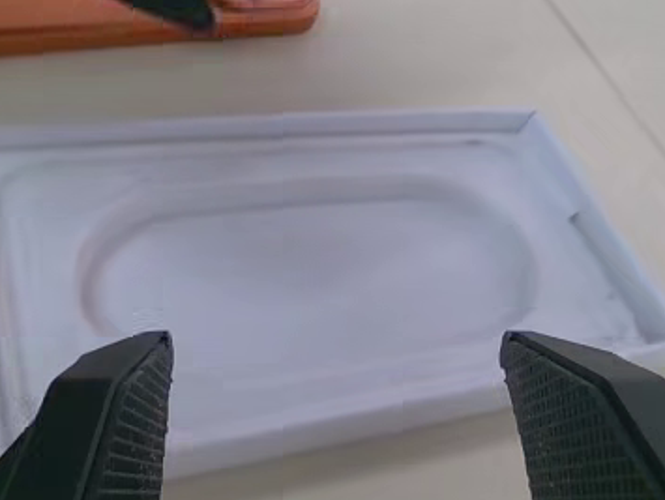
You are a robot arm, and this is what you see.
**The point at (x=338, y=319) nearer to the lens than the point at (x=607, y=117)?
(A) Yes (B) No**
(A) Yes

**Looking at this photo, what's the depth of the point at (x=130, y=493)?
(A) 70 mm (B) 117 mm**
(A) 70 mm

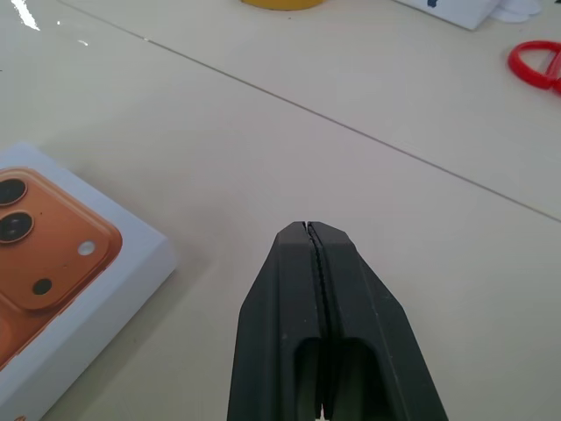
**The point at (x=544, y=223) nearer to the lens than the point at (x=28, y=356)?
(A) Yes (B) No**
(B) No

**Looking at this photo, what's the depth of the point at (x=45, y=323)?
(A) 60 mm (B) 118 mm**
(B) 118 mm

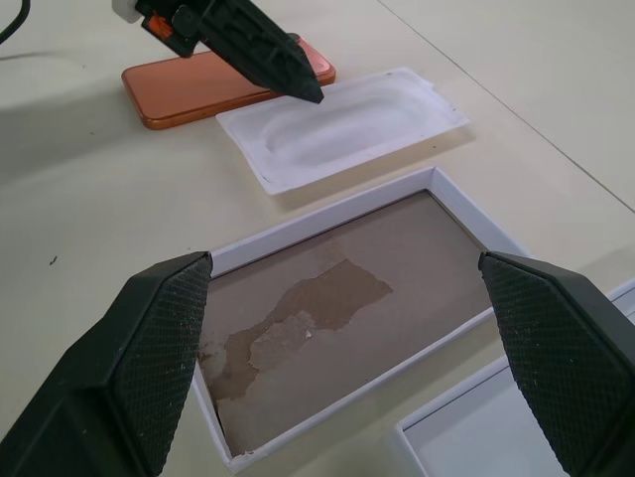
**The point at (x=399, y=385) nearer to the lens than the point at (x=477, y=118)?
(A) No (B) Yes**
(B) Yes

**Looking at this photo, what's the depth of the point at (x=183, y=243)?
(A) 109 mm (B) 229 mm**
(B) 229 mm

